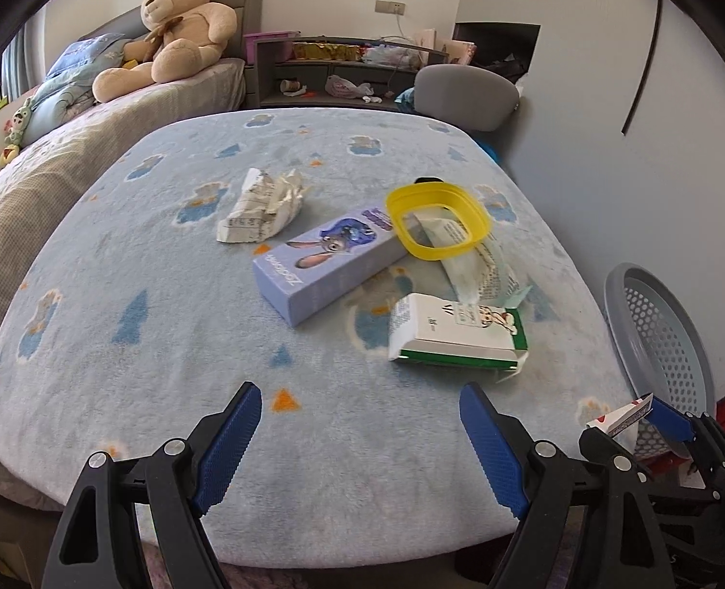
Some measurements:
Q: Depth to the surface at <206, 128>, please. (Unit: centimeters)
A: 44.4
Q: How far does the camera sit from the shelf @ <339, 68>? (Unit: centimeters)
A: 119.7
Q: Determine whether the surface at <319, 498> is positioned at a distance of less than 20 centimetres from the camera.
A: yes
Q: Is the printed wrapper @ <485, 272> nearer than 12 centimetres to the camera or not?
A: no
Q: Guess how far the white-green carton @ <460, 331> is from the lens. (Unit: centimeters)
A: 17.2
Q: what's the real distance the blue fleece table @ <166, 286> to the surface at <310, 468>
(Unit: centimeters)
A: 17.7
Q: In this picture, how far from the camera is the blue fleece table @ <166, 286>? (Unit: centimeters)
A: 20.3
